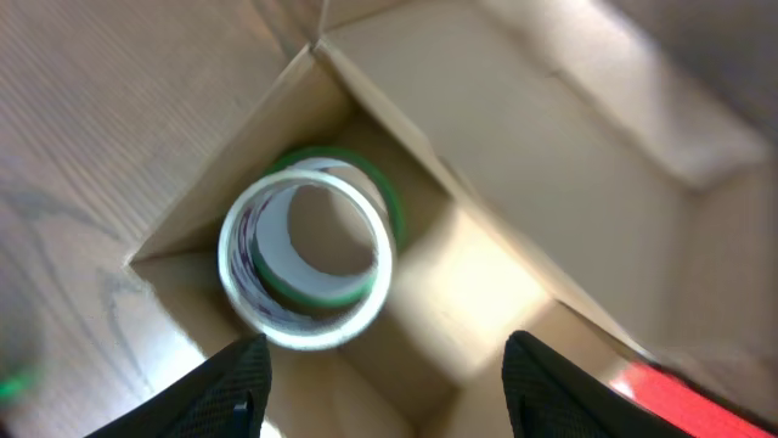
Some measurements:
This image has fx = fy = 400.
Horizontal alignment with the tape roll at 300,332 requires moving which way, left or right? The tape roll at 300,332? left.
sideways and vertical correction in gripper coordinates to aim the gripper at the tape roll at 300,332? Shift 44 millimeters to the left and 67 millimeters down.
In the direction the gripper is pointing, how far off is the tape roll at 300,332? Roughly 87 millimeters ahead of the tips.
